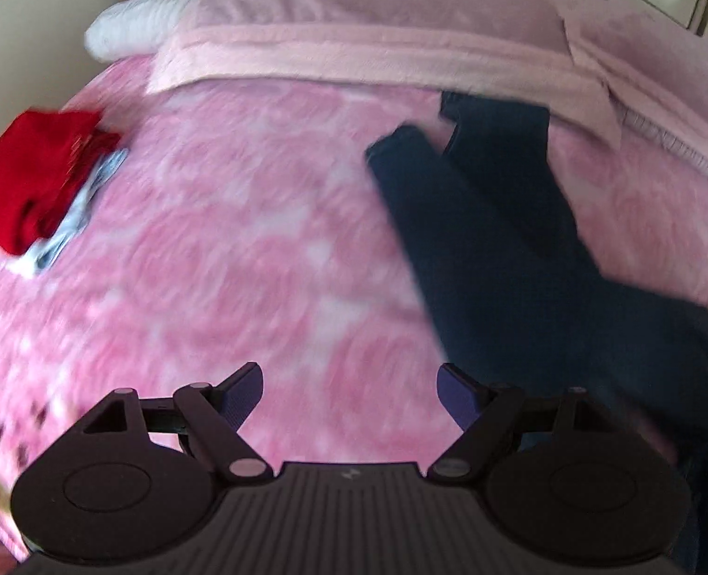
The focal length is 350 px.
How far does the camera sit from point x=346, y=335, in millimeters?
241 millimetres.
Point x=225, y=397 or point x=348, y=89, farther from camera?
Point x=348, y=89.
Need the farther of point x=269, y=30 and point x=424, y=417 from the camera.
Point x=269, y=30.
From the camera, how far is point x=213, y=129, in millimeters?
383 millimetres.
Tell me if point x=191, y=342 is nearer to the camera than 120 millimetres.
No.
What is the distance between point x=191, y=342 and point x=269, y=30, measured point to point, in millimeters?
407 millimetres.
